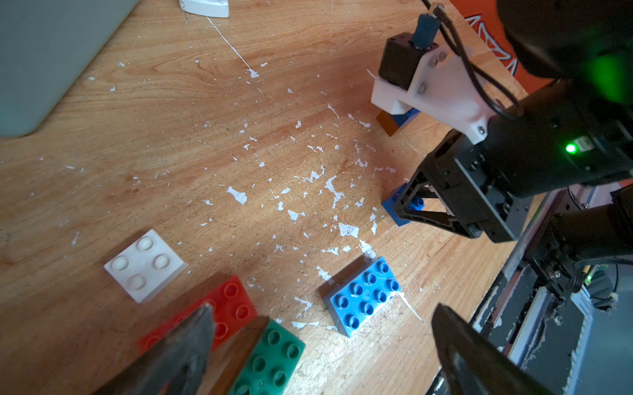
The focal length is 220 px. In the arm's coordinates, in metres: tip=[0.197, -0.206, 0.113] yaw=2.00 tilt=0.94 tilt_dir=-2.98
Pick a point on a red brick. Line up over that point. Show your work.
Red brick: pixel (232, 301)
Spot straight below the gripper: (280, 307)
Gap right in the picture ~ -0.037 m
Gap up in the picture ~ 0.005 m
Picture right, in the arm's axes = (cos(yaw), sin(yaw)) = (cos(2.00), sin(2.00)) = (-0.416, 0.909)
Picture up, in the arm's axes = (-sin(yaw), cos(yaw)) = (-0.909, -0.416)
Move = gap right * picture right + gap up * picture up = -0.037 * (-0.416, 0.909) + 0.005 * (-0.909, -0.416) = (0.011, -0.036) m
Goal = tip + move = (0.197, -0.206) + (0.011, -0.036) = (0.208, -0.242) m
Distance to move = sqrt(0.011**2 + (-0.036)**2) = 0.038 m
Lined up before moving (within 0.02 m)? 0.038 >= 0.02, so no
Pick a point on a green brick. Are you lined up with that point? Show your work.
Green brick: pixel (271, 359)
Spot straight below the gripper: (280, 307)
Gap right in the picture ~ -0.007 m
Gap up in the picture ~ -0.030 m
Picture right, in the arm's axes = (cos(yaw), sin(yaw)) = (cos(2.00), sin(2.00)) = (-0.416, 0.909)
Picture up, in the arm's axes = (-sin(yaw), cos(yaw)) = (-0.909, -0.416)
Move = gap right * picture right + gap up * picture up = -0.007 * (-0.416, 0.909) + (-0.030) * (-0.909, -0.416) = (0.030, 0.006) m
Goal = tip + move = (0.197, -0.206) + (0.030, 0.006) = (0.227, -0.200) m
Distance to move = sqrt(0.030**2 + 0.006**2) = 0.031 m
Lined up (within 0.02 m)? 0.031 >= 0.02, so no
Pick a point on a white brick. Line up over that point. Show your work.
White brick: pixel (145, 265)
Spot straight below the gripper: (280, 307)
Gap right in the picture ~ -0.094 m
Gap up in the picture ~ 0.025 m
Picture right, in the arm's axes = (cos(yaw), sin(yaw)) = (cos(2.00), sin(2.00)) = (-0.416, 0.909)
Picture up, in the arm's axes = (-sin(yaw), cos(yaw)) = (-0.909, -0.416)
Move = gap right * picture right + gap up * picture up = -0.094 * (-0.416, 0.909) + 0.025 * (-0.909, -0.416) = (0.016, -0.096) m
Goal = tip + move = (0.197, -0.206) + (0.016, -0.096) = (0.213, -0.302) m
Distance to move = sqrt(0.016**2 + (-0.096)**2) = 0.097 m
Lined up before moving (within 0.02 m)? 0.097 >= 0.02, so no
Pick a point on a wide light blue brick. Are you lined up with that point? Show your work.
Wide light blue brick: pixel (363, 296)
Spot straight below the gripper: (280, 307)
Gap right in the picture ~ 0.066 m
Gap up in the picture ~ 0.007 m
Picture right, in the arm's axes = (cos(yaw), sin(yaw)) = (cos(2.00), sin(2.00)) = (-0.416, 0.909)
Picture up, in the arm's axes = (-sin(yaw), cos(yaw)) = (-0.909, -0.416)
Move = gap right * picture right + gap up * picture up = 0.066 * (-0.416, 0.909) + 0.007 * (-0.909, -0.416) = (-0.034, 0.057) m
Goal = tip + move = (0.197, -0.206) + (-0.034, 0.057) = (0.163, -0.149) m
Distance to move = sqrt((-0.034)**2 + 0.057**2) = 0.066 m
Lined up (within 0.02 m)? 0.066 >= 0.02, so no
